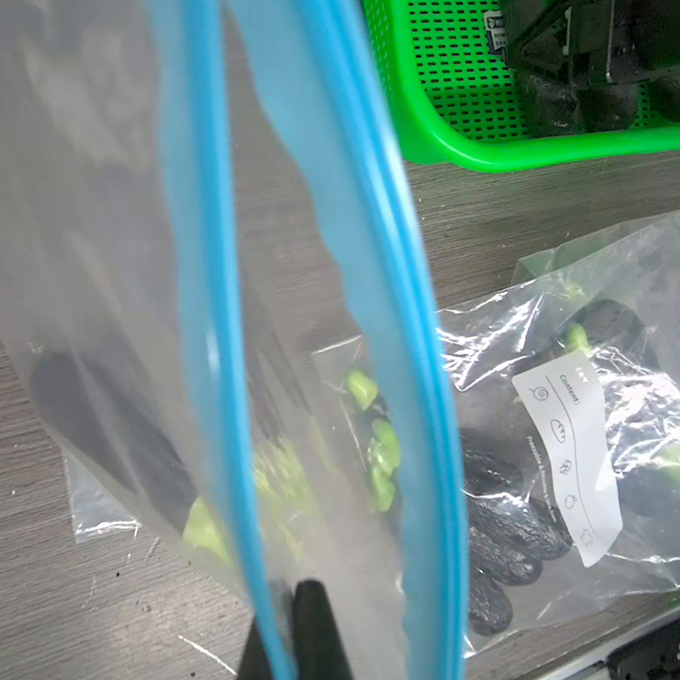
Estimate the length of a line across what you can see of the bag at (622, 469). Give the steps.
True span ~ 24.5 cm
Edge pixels: (574, 259), (650, 591)
Span in pixels = sqrt((650 - 574)**2 + (591 - 259)**2) = 341 px
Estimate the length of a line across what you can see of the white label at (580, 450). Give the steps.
True span ~ 13.2 cm
Edge pixels: (548, 361), (614, 540)
Span in pixels = sqrt((614 - 548)**2 + (540 - 361)**2) = 191 px
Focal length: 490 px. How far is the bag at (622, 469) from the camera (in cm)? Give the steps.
Distance from the camera = focal length * true span / span in pixels = 490 * 24.5 / 341 = 35.2 cm
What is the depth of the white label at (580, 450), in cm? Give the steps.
Distance from the camera = focal length * true span / span in pixels = 490 * 13.2 / 191 = 33.9 cm
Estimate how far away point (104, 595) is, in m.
0.324
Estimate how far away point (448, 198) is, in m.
0.404
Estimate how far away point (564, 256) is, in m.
0.374
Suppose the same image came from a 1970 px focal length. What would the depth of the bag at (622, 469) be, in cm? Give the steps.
Distance from the camera = focal length * true span / span in pixels = 1970 * 24.5 / 341 = 141.5 cm
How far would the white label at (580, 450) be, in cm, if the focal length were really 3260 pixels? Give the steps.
Distance from the camera = focal length * true span / span in pixels = 3260 * 13.2 / 191 = 225.3 cm
